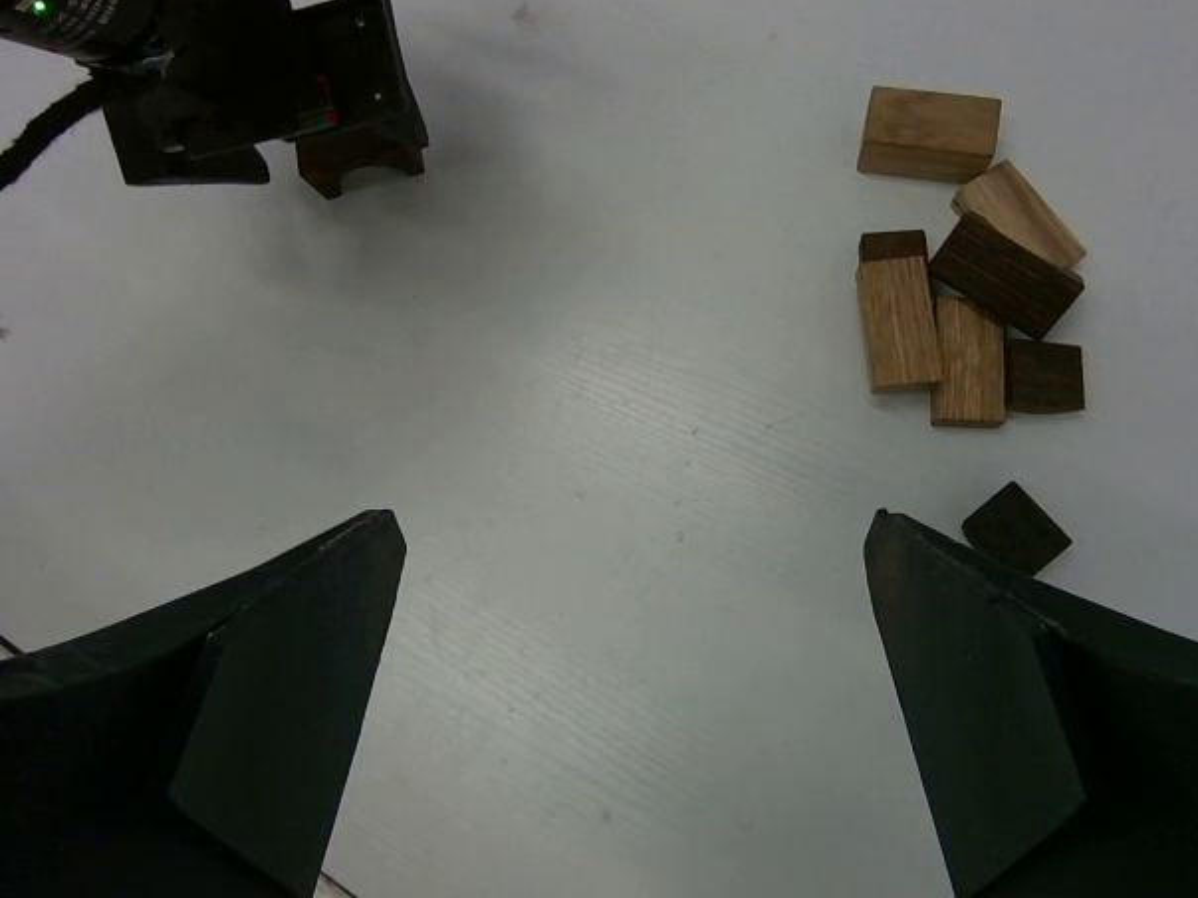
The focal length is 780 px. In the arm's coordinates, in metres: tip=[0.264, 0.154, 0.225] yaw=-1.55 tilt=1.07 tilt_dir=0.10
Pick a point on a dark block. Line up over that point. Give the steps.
Dark block: pixel (1012, 530)
Where the gripper would land: (702, 562)
Error right in the picture ≈ 0.135 m
Error up in the picture ≈ 0.012 m
Picture right, in the arm's axes = (cos(yaw), sin(yaw)) = (cos(-1.55), sin(-1.55)) = (0.021, -1.000)
Picture up, in the arm's axes = (-sin(yaw), cos(yaw)) = (1.000, 0.021)
Move = error right × picture right + error up × picture up = 0.135 × (0.021, -1.000) + 0.012 × (1.000, 0.021) = (0.015, -0.135) m
Goal = tip + move = (0.264, 0.154) + (0.015, -0.135) = (0.279, 0.019) m
Distance to move = √(0.015² + (-0.135)²) = 0.136 m
Lined up to begin with (within 0.02 m)? 0.136 ≥ 0.02, so no
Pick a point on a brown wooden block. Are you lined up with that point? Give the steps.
Brown wooden block: pixel (1020, 288)
Where the gripper would land: (702, 562)
Error right in the picture ≈ 0.143 m
Error up in the picture ≈ 0.116 m
Picture right, in the arm's axes = (cos(yaw), sin(yaw)) = (cos(-1.55), sin(-1.55)) = (0.021, -1.000)
Picture up, in the arm's axes = (-sin(yaw), cos(yaw)) = (1.000, 0.021)
Move = error right × picture right + error up × picture up = 0.143 × (0.021, -1.000) + 0.116 × (1.000, 0.021) = (0.119, -0.141) m
Goal = tip + move = (0.264, 0.154) + (0.119, -0.141) = (0.383, 0.013) m
Distance to move = √(0.119² + (-0.141)²) = 0.185 m
Lined up (within 0.02 m)? 0.185 ≥ 0.02, so no
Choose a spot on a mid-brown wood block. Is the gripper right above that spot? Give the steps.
Mid-brown wood block: pixel (937, 135)
Where the gripper would land: (702, 562)
Error right in the picture ≈ 0.115 m
Error up in the picture ≈ 0.193 m
Picture right, in the arm's axes = (cos(yaw), sin(yaw)) = (cos(-1.55), sin(-1.55)) = (0.021, -1.000)
Picture up, in the arm's axes = (-sin(yaw), cos(yaw)) = (1.000, 0.021)
Move = error right × picture right + error up × picture up = 0.115 × (0.021, -1.000) + 0.193 × (1.000, 0.021) = (0.195, -0.111) m
Goal = tip + move = (0.264, 0.154) + (0.195, -0.111) = (0.459, 0.043) m
Distance to move = √(0.195² + (-0.111)²) = 0.224 m
Lined up (within 0.02 m)? 0.224 ≥ 0.02, so no
